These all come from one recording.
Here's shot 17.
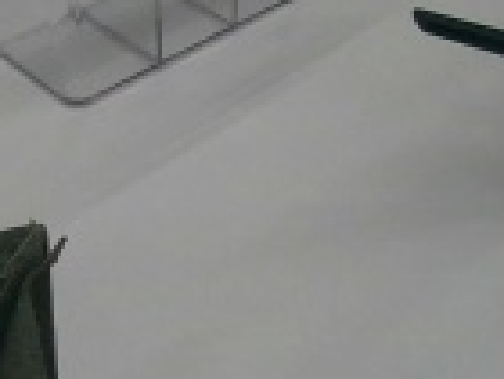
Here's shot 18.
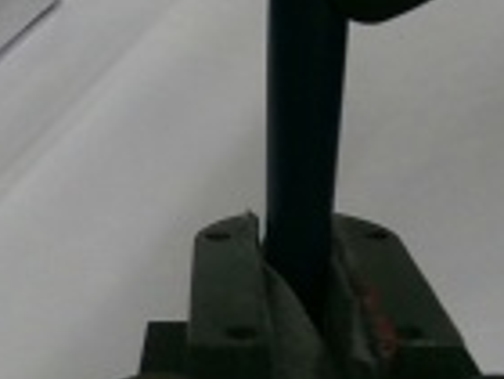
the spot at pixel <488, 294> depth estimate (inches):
8.3
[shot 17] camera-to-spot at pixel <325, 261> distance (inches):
9.6
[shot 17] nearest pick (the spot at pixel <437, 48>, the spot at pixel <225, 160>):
spot at pixel <225, 160>
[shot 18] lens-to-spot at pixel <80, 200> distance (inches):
9.2
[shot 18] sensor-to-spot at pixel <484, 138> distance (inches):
9.8
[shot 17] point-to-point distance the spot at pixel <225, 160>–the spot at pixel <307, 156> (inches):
1.2
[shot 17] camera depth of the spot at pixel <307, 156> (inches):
11.1
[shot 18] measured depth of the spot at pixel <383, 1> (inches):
3.0
